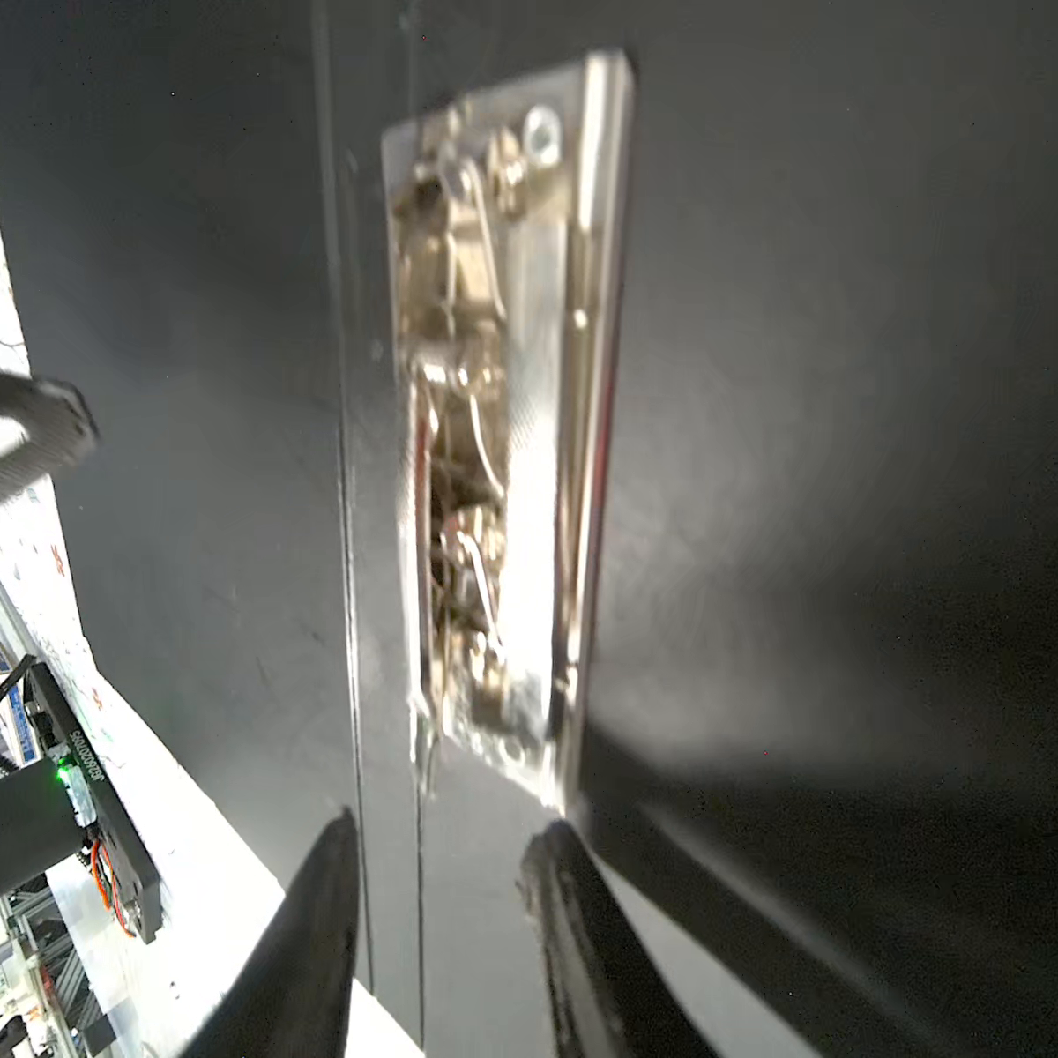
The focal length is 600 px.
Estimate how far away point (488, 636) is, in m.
0.10
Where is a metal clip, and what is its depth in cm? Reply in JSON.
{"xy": [506, 167], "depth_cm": 7.9}
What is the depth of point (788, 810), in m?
0.07
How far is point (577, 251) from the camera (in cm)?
7.5
